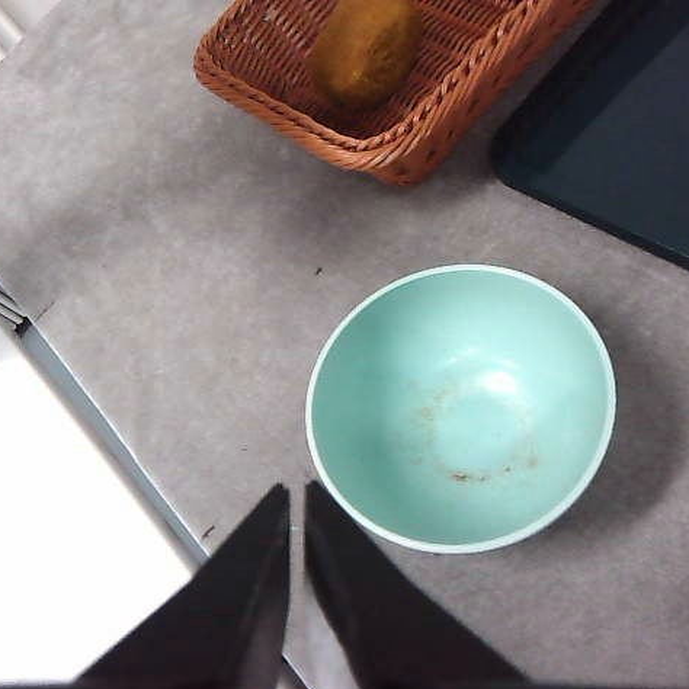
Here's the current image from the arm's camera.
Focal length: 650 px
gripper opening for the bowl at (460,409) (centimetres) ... 12
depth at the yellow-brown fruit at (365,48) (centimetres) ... 37
